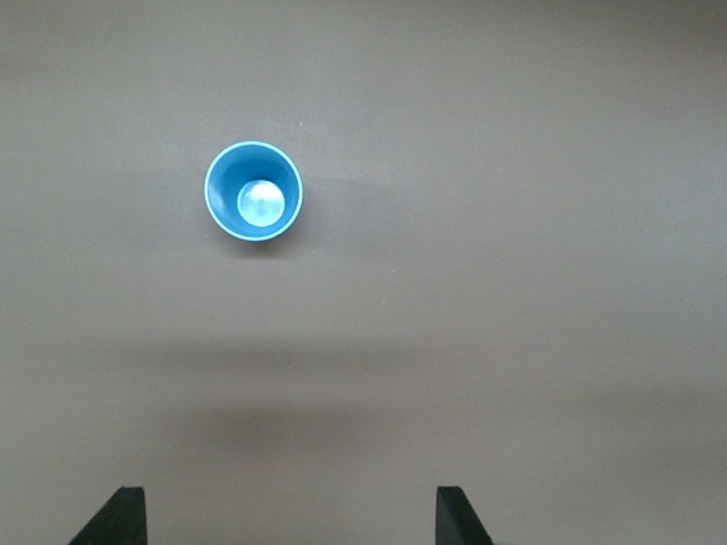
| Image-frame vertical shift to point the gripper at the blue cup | Up |
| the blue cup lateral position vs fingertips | 6.2 centimetres left |
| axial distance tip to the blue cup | 35.3 centimetres |
